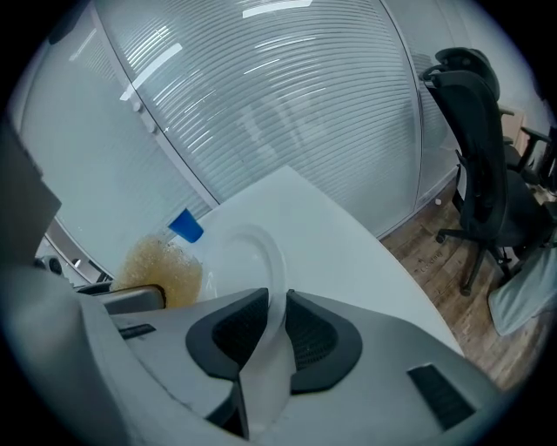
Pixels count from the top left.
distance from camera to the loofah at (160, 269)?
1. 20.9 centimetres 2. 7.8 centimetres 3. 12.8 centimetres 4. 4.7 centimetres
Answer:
2
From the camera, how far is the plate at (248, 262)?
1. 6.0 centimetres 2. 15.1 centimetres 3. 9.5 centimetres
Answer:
2
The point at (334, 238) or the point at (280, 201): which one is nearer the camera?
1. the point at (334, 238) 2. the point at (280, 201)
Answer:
1
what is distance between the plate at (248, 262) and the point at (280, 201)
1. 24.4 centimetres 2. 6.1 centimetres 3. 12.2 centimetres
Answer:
3
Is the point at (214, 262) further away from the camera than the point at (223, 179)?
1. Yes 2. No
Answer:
2
